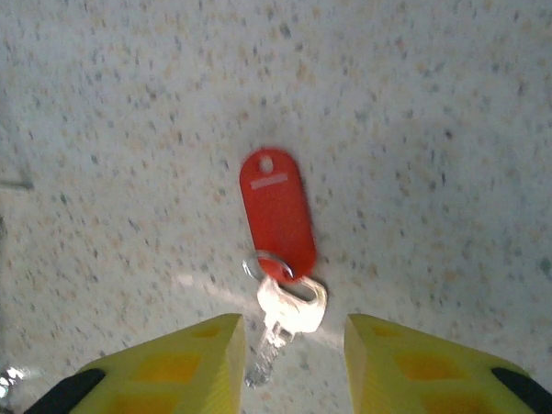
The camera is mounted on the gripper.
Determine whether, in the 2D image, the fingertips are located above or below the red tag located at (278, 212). below
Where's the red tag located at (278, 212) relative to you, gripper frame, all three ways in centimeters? left 0.5 cm; up 1.2 cm; forward 4.2 cm
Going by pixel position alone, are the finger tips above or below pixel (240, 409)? above
